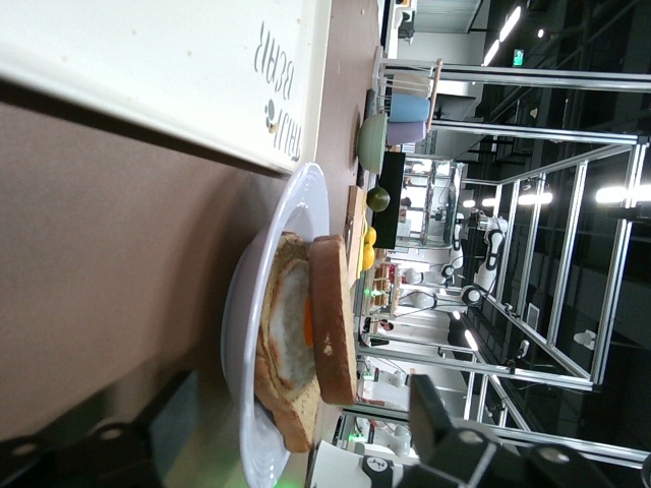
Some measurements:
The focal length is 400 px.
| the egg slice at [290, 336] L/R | left |
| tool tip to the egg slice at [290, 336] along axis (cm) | 9 |
